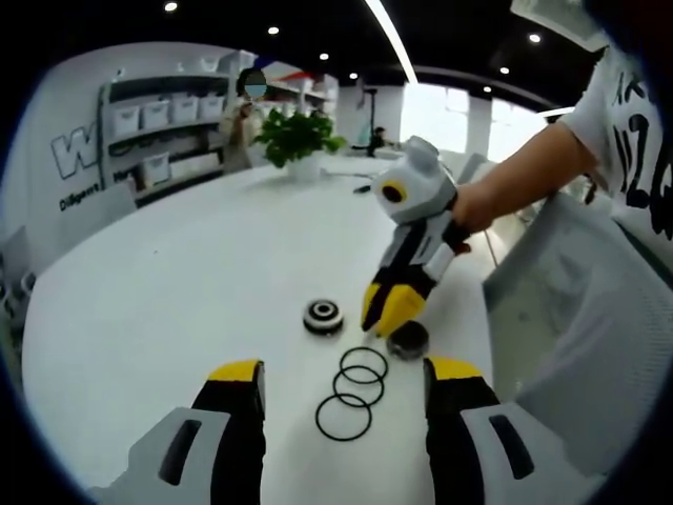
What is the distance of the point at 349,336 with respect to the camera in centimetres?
21.8

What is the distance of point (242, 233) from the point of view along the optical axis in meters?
0.425

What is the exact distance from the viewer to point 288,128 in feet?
2.295

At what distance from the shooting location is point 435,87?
3.699 metres

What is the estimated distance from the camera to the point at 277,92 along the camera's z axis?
2652 mm

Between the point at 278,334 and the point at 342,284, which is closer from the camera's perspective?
the point at 278,334

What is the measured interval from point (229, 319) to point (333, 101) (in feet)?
16.209

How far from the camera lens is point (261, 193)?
2.338 feet

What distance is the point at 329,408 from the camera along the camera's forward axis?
0.492 feet

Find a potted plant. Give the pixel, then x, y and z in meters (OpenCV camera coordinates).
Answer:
(297, 136), at (-0.161, -0.445, 0.719)

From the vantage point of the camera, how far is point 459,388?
0.071 metres

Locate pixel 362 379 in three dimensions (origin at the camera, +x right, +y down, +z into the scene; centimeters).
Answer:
(1.9, 10.6, 17.6)

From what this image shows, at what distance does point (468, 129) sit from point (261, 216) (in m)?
5.378

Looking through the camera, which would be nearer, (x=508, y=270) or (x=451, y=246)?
(x=451, y=246)

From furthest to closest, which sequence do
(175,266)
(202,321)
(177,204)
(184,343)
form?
1. (177,204)
2. (175,266)
3. (202,321)
4. (184,343)

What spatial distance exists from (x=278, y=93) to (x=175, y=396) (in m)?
3.799

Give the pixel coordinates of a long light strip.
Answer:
[391, 40]

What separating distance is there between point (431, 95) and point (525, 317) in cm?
556.1

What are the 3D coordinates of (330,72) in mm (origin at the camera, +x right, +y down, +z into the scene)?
(-231, -4152, 3706)
